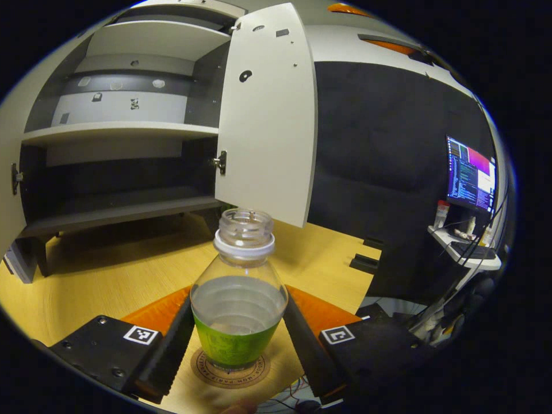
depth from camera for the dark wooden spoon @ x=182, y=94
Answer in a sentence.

I can't tell, because I don't see any dark wooden spoon.

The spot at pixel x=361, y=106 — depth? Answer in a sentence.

It's about 112.2 cm away.

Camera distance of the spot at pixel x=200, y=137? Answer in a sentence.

It's roughly 45.0 cm from the lens.

